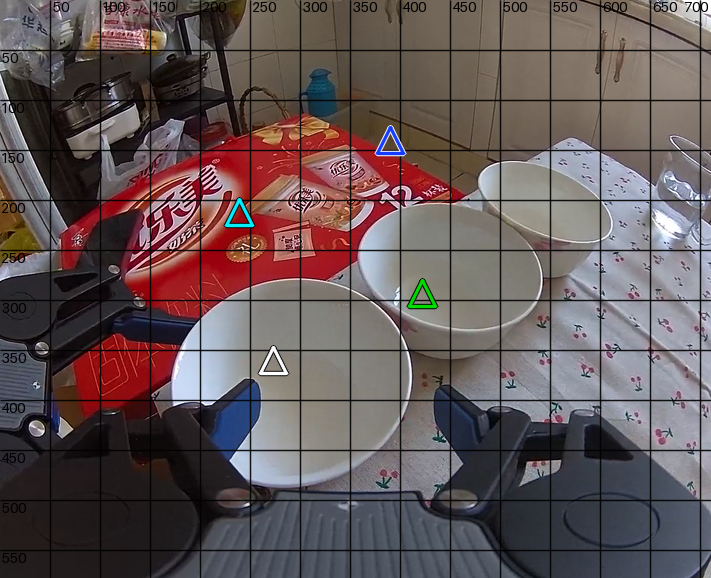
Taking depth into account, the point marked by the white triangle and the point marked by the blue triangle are 164.7 cm apart.
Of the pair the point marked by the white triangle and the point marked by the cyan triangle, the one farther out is the point marked by the cyan triangle.
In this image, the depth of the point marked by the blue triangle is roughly 164.6 cm.
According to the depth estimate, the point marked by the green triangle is 26.0 cm from the camera.
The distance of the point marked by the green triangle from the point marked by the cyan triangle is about 23.6 cm.
